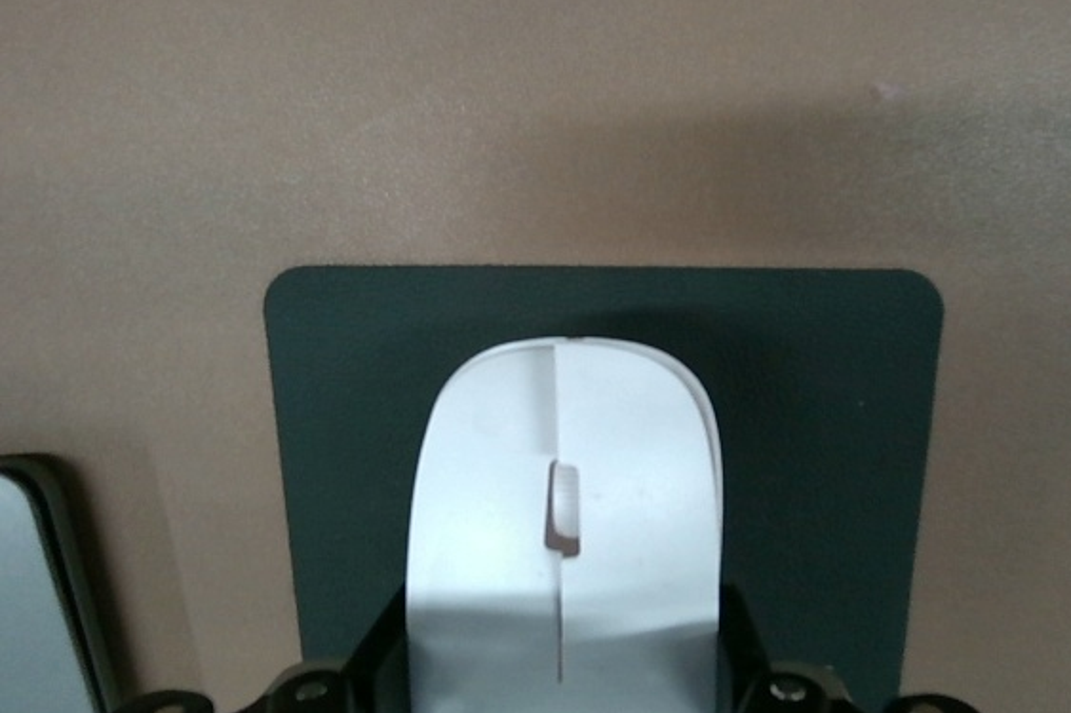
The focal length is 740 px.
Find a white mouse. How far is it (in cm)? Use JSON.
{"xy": [564, 552], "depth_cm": 13.1}
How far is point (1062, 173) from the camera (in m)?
0.172
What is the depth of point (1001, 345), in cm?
18.1
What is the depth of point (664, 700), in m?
0.135
